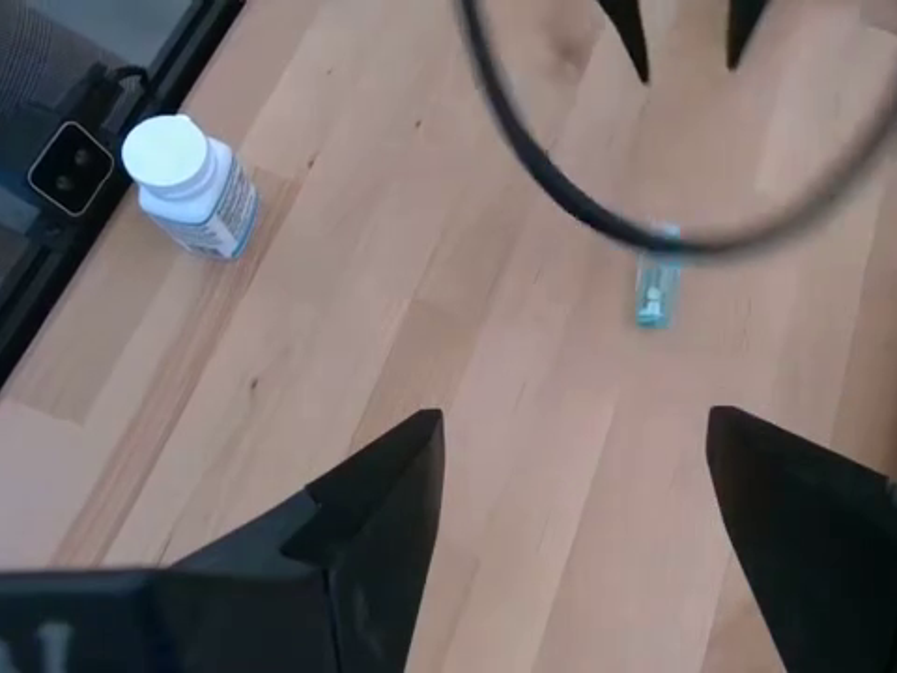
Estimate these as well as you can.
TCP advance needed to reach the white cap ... 22 centimetres.
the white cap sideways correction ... 19 centimetres left.
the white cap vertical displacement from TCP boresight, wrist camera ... 4 centimetres up.
